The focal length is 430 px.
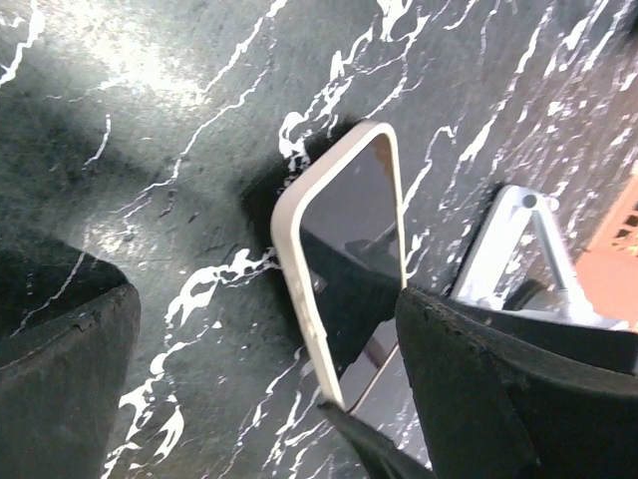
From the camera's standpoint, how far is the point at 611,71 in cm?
37.6

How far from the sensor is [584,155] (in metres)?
0.42

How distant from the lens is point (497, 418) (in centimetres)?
8.8

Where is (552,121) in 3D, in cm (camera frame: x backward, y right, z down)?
(-33.7, 17.2, -8.7)

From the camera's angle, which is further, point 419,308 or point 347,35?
point 347,35

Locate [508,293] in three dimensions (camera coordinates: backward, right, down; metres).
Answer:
(-0.452, 0.189, 0.055)

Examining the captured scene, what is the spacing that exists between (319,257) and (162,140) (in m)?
0.08

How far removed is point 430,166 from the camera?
246 mm

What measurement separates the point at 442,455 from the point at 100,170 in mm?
123

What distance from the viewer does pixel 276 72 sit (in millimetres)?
150

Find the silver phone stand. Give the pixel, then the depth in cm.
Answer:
(516, 235), 36.5 cm

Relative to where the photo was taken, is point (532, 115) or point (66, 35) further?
point (532, 115)

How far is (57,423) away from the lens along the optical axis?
8.7cm

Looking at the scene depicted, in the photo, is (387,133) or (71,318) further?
(387,133)

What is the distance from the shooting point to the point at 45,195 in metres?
0.11

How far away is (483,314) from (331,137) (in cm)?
14.3

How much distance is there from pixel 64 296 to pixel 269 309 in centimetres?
9.4

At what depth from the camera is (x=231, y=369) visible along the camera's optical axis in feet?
0.66
